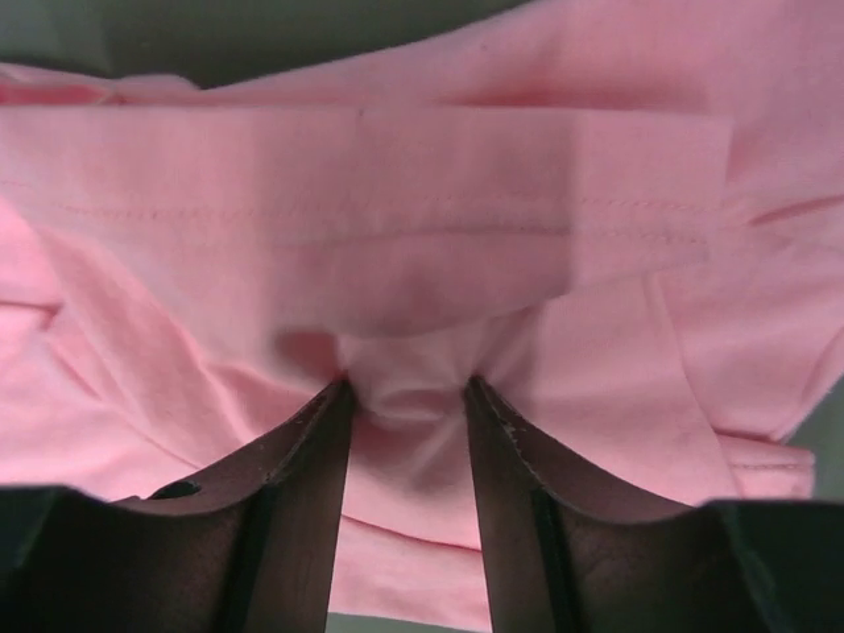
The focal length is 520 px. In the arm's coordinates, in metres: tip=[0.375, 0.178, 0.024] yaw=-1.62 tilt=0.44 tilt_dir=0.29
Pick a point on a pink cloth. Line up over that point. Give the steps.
Pink cloth: at (570, 201)
Going straight down, the gripper lands at: (409, 390)
Error right in the image ≈ 0.036 m
Error up in the image ≈ 0.059 m
Image right, in the arm's axes = (cos(yaw), sin(yaw)) = (cos(-1.62), sin(-1.62)) = (-0.049, -0.999)
Image up, in the arm's axes = (-sin(yaw), cos(yaw)) = (0.999, -0.049)
Move = error right × image right + error up × image up = 0.036 × (-0.049, -0.999) + 0.059 × (0.999, -0.049) = (0.057, -0.039) m
New position = tip + move = (0.375, 0.178) + (0.057, -0.039) = (0.432, 0.139) m
Length of the move = √(0.057² + (-0.039)²) = 0.069 m
Already lined up (within 0.02 m)? 0.069 ≥ 0.02, so no
